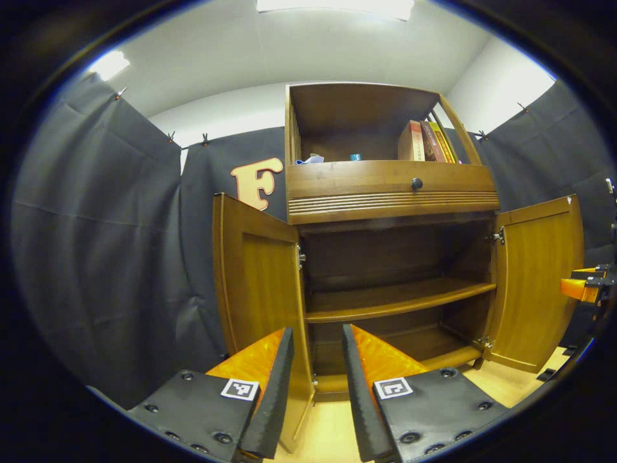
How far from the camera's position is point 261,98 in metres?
1.353

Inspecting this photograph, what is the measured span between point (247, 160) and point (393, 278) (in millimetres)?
1043

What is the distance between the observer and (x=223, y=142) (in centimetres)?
118.4

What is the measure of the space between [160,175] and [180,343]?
975 millimetres

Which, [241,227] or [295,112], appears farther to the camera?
[295,112]

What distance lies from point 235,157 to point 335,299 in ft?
3.468

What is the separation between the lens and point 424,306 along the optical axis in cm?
41.2

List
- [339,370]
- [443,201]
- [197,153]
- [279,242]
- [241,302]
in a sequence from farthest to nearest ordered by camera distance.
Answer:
[197,153] > [339,370] > [443,201] > [279,242] > [241,302]

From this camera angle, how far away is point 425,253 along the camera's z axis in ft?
2.467

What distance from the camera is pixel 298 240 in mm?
481

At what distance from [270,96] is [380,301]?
1790 millimetres

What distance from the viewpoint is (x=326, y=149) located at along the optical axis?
928 mm

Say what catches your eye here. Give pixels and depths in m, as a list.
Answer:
- inner shelf [393,299]: 0.510 m
- brown wooden shoe cabinet [389,193]: 0.439 m
- dark knob [416,184]: 0.422 m

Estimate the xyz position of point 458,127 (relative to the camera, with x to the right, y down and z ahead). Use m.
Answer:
(0.554, -0.447, 0.516)

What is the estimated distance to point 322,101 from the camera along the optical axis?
0.701 m

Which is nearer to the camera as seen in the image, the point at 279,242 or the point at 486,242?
the point at 279,242

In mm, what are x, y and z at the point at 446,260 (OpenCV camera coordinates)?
(569, 136, 706)

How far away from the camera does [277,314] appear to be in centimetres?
28.8
